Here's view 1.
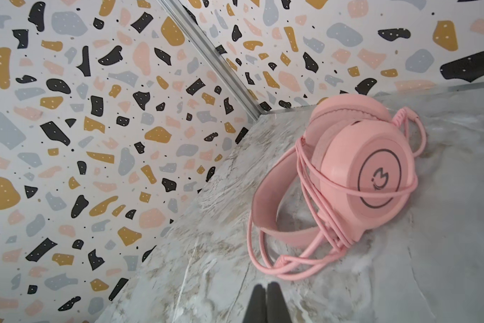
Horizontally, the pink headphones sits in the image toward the right.
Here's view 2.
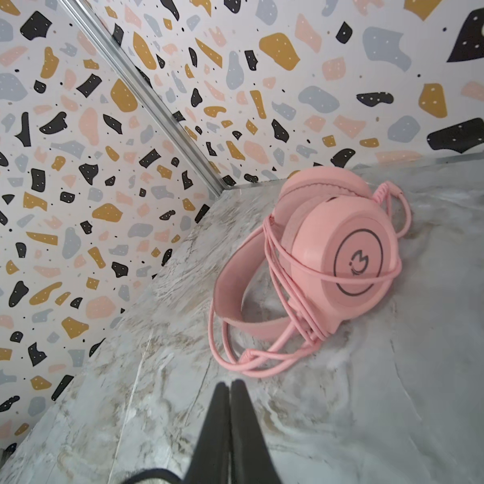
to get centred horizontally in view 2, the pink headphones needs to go left.
